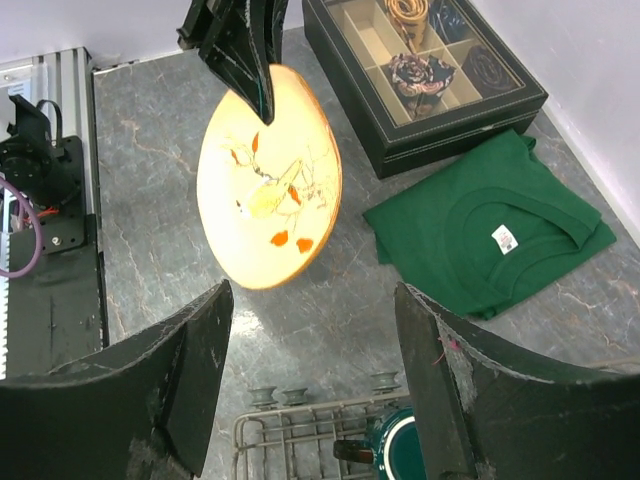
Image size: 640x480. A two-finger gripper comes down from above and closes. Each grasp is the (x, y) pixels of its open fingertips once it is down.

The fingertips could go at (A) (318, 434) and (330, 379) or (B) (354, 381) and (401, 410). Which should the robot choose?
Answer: A

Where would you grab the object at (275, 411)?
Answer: [[312, 393], [317, 422]]

